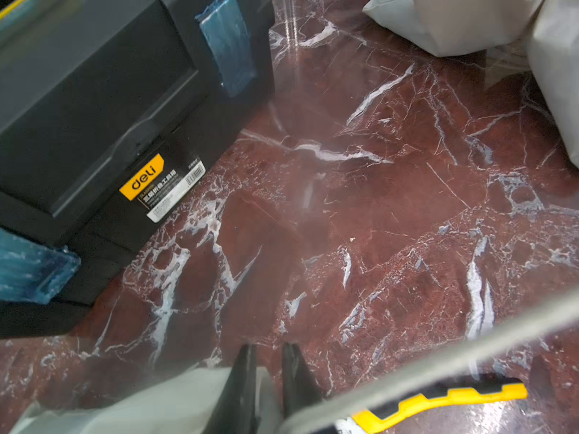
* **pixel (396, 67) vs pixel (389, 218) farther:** pixel (396, 67)
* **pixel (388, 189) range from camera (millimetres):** 278
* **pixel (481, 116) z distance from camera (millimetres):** 301
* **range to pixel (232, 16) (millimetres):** 222
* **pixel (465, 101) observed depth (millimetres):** 312
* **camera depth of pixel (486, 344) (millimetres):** 213
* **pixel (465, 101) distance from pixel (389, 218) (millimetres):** 177
